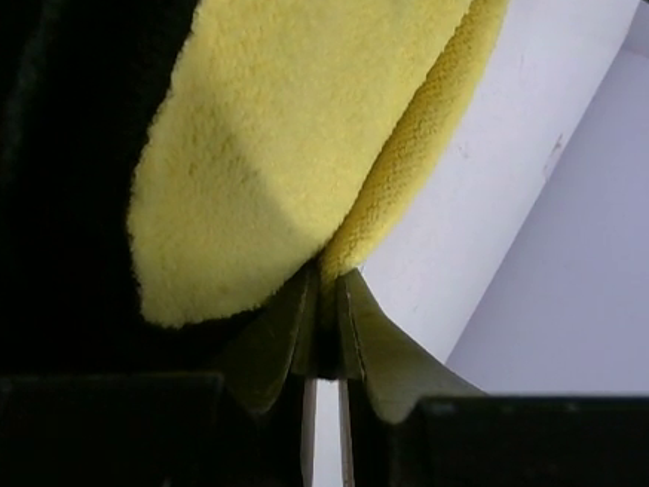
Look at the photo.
### How much farther off is the spot at pixel [609, 363] than the spot at pixel [303, 126]?
a. 261 millimetres
b. 543 millimetres
b

### Less than 140 millimetres from the camera: is that where the spot at pixel [137, 213] is?
a. Yes
b. No
a

### I'd like to know how much farther the spot at pixel [557, 129] is than the yellow towel @ [305, 67] from where the camera is.
a. 451 millimetres
b. 146 millimetres
c. 792 millimetres
d. 257 millimetres
a

### Is the spot at pixel [268, 229] less than 50 millimetres out from the lens?
a. Yes
b. No
b

### What's the depth of the spot at pixel [407, 294] in this frame?
a. 298 millimetres
b. 496 millimetres
a

